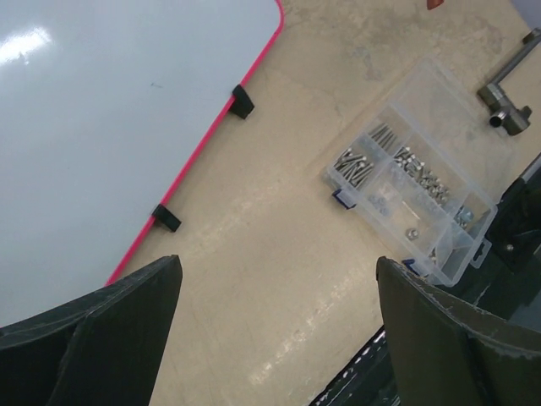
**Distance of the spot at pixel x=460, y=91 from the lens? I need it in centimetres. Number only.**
52.0

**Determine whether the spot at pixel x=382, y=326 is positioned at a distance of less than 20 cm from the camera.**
Nope

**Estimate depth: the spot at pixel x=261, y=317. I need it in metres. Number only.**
0.374

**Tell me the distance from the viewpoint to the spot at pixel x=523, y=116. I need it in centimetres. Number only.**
50.9

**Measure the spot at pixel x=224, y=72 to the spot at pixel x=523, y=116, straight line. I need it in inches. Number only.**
17.4

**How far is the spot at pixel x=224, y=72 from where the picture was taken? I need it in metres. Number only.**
0.379

